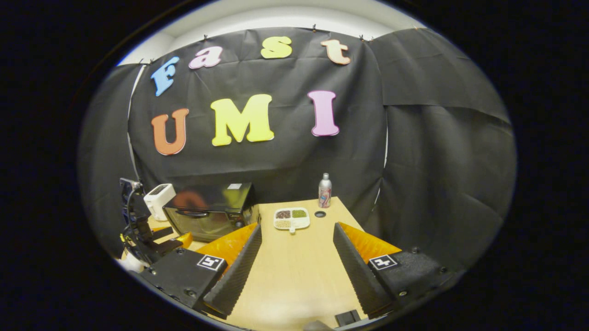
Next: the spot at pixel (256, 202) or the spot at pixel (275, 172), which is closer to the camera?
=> the spot at pixel (256, 202)
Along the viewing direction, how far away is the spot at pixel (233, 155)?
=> 29.0 inches
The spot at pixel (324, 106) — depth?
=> 28.0 inches
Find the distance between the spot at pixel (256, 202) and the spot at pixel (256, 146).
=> 12.7 inches
